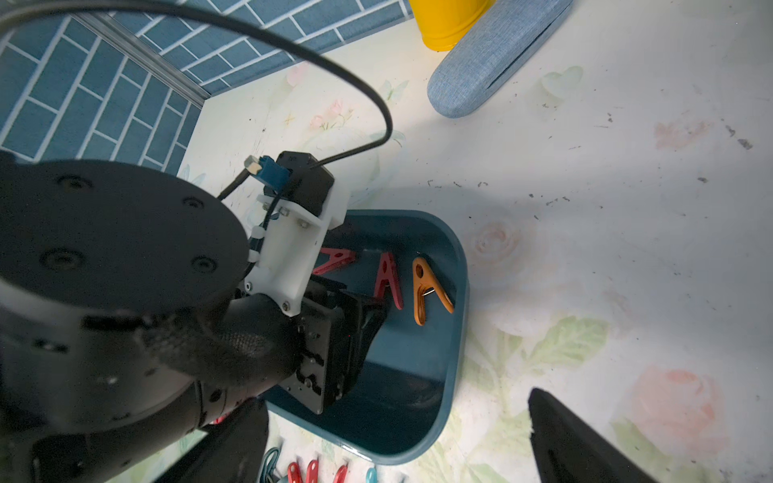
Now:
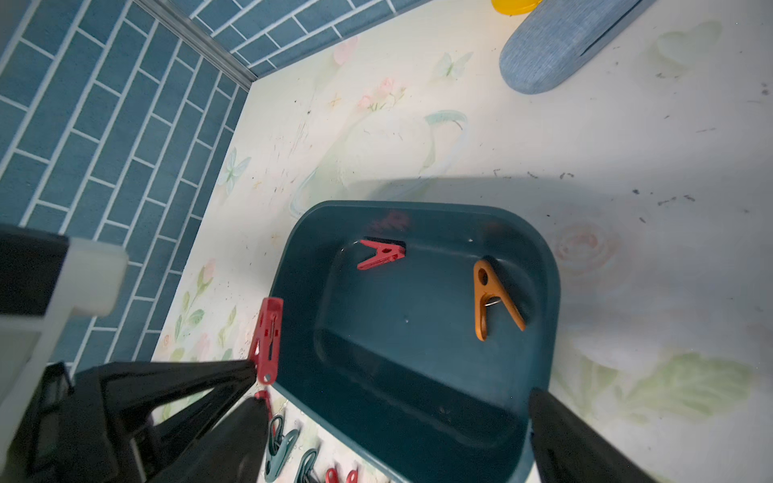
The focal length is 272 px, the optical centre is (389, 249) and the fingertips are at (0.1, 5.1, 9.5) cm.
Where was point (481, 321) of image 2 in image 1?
[419, 309]
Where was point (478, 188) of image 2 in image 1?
[415, 196]
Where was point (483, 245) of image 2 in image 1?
[418, 244]
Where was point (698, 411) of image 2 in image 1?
[575, 359]
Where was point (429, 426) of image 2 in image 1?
[382, 406]
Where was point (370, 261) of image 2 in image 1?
[324, 266]
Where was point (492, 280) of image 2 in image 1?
[427, 273]
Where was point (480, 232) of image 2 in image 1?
[414, 234]
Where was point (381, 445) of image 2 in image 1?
[340, 425]
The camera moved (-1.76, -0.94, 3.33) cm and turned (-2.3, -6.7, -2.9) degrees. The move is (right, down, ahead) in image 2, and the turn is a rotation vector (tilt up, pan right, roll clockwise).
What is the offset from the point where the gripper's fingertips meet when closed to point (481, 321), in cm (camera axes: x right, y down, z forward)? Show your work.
In image 1: (419, 309)
Lens distortion: small
With the camera's turn undone = (419, 309) rotated by (2.3, 6.7, 2.9) degrees = (449, 301)
Parallax in x = 449 - 481 = -32 px
Pixels from centre = 449 - 389 = 60 px
Depth = (focal length * move right - pixels from centre * move ahead) / parallax = (272 * (-1.76) - 60 * 3.33) / (-32) = (-478.72 - 199.8) / (-32) = -678.52 / (-32) = 21.2 cm
Right of the camera ≈ 7.1 cm
Down from the camera ≈ 5.2 cm
From the fingertips = (right, down, depth) - fingertips = (7.1, 5.2, 21.2) - (0.1, 5.1, 9.5) = (7.0, 0.1, 11.7) cm
If I closed now, would that point be between the fingertips? no
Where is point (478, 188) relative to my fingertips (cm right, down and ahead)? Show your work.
In image 1: (415, 196)
Lens distortion: small
With the camera's turn undone = (415, 196) rotated by (2.3, 6.7, 2.9) degrees = (451, 186)
Parallax in x = 451 - 478 = -27 px
Pixels from centre = 451 - 389 = 62 px
Depth = (focal length * move right - pixels from centre * move ahead) / parallax = (272 * (-1.76) - 62 * 3.33) / (-27) = (-478.72 - 206.46) / (-27) = -685.18 / (-27) = 25.4 cm
Right of the camera ≈ 8.3 cm
Down from the camera ≈ -5.4 cm
From the fingertips = (right, down, depth) - fingertips = (8.3, -5.4, 25.4) - (0.1, 5.1, 9.5) = (8.2, -10.5, 15.9) cm
If I closed now, would that point be between the fingertips? no
